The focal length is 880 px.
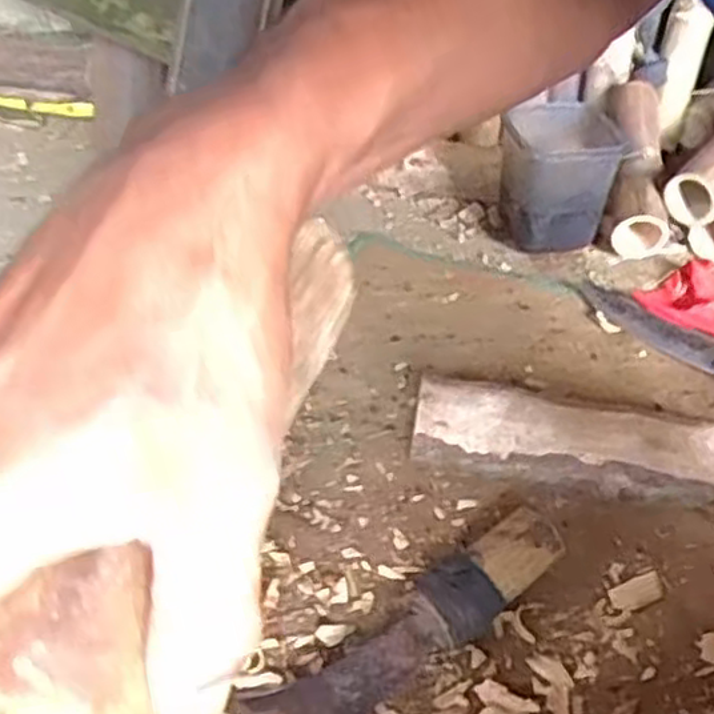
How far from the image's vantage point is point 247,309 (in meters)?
0.203

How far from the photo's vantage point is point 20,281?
7.98 inches

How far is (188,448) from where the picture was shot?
0.197 m

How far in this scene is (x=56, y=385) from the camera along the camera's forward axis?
18.8cm

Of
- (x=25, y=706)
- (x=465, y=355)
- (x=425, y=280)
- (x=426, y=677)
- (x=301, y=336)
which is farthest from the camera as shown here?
(x=425, y=280)

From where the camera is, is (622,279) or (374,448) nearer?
(374,448)

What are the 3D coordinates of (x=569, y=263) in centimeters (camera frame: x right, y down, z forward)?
(22.4, -9.8, 91.3)

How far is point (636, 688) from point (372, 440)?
0.897 ft

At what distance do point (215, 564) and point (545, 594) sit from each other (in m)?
0.434

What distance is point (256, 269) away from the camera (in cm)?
20.6

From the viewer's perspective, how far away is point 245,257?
20.5cm

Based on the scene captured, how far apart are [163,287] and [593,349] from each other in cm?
66.1

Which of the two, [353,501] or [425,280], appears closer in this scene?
[353,501]

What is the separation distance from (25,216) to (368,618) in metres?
0.580

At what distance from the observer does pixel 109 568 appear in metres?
0.204

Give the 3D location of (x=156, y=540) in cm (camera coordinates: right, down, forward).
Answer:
(-4.4, 4.1, 20.0)

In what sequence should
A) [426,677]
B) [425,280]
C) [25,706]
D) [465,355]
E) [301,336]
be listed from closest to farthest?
[25,706]
[301,336]
[426,677]
[465,355]
[425,280]

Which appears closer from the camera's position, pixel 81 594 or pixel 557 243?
pixel 81 594

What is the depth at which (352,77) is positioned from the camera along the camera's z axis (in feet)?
0.775

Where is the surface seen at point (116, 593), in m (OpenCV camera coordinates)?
(-0.054, 0.054, 0.203)

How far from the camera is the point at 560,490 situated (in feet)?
2.122

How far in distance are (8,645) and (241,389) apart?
7.3 cm

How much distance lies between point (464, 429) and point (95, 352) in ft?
1.561
